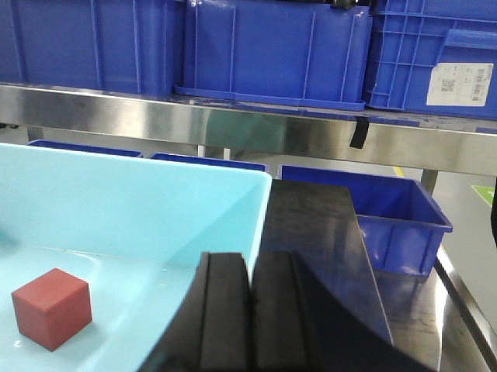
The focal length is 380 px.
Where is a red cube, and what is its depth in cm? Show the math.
Position in the image: (51, 308)
Opposite edges: (37, 278), (71, 336)
Span in pixels = sqrt((71 - 37)**2 + (336 - 278)**2) = 67 px
Actual span ~ 4.7 cm
Distance = focal length * actual span / span in pixels = 380 * 4.7 / 67 = 26.7 cm
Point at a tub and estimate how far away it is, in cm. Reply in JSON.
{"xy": [156, 210], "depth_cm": 33.8}
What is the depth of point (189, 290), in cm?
9.4
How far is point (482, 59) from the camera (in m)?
0.662
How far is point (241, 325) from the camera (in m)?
0.080
